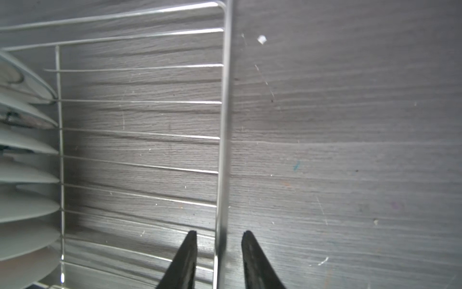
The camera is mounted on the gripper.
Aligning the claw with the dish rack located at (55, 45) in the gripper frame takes 21.7 centimeters to the left and 10.3 centimeters up.
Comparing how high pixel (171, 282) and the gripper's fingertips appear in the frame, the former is lower.
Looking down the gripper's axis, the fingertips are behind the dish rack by 18.9 centimeters.
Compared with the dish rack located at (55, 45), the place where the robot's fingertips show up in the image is lower.
